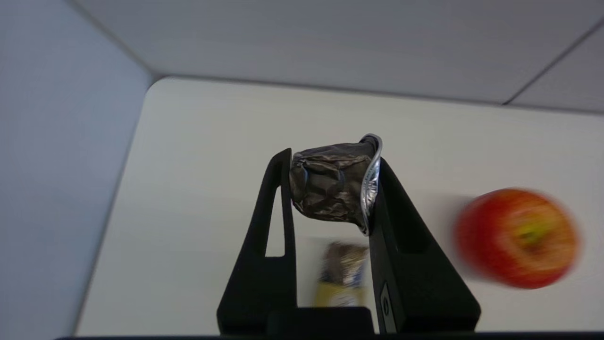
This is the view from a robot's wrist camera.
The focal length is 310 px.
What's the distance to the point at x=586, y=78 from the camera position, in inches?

9.9

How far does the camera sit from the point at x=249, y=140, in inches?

13.5

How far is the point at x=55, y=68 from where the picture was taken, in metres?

0.271

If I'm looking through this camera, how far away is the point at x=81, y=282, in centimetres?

32.3

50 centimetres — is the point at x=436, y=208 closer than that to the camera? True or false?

true

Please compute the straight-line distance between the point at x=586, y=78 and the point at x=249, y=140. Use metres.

0.313

